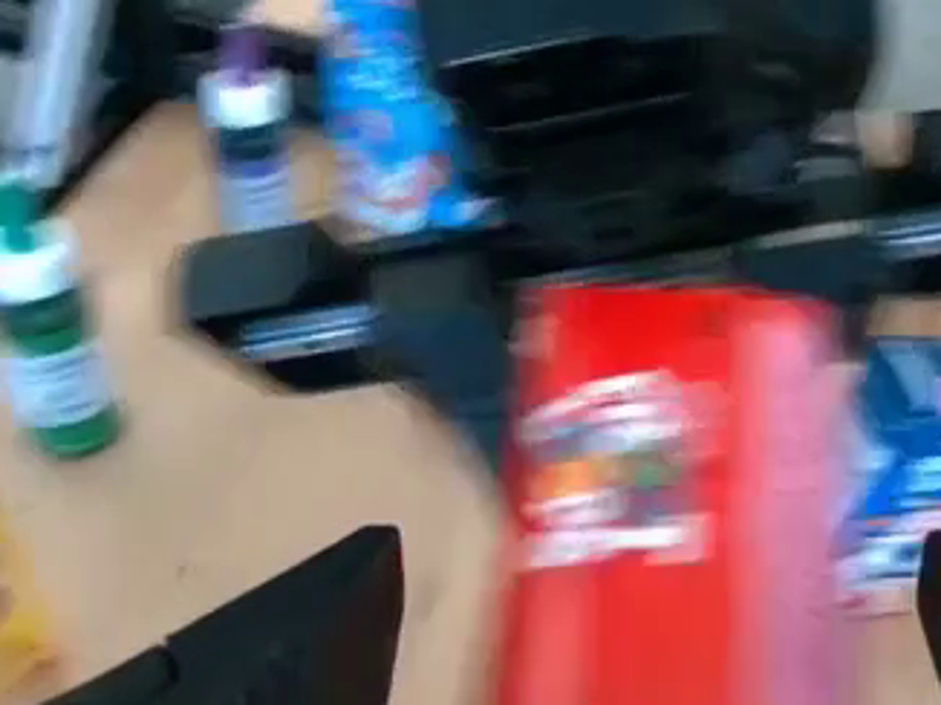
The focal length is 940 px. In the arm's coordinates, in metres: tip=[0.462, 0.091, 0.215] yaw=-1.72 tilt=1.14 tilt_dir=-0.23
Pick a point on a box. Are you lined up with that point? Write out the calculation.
Box: at (659, 521)
Spot straight below the gripper: (674, 568)
Offset right in the picture ≈ -0.003 m
Offset up in the picture ≈ 0.002 m
Picture right, in the arm's axes = (cos(yaw), sin(yaw)) = (cos(-1.72), sin(-1.72)) = (-0.149, -0.989)
Picture up, in the arm's axes = (-sin(yaw), cos(yaw)) = (0.989, -0.149)
Move = offset right * picture right + offset up * picture up = -0.003 * (-0.149, -0.989) + 0.002 * (0.989, -0.149) = (0.002, 0.003) m
Target = tip + move = (0.462, 0.091) + (0.002, 0.003) = (0.464, 0.094) m
Distance to move = sqrt(0.002^2 + 0.003^2) = 0.004 m
Lined up (within 0.02 m)? 0.004 < 0.02, so yes
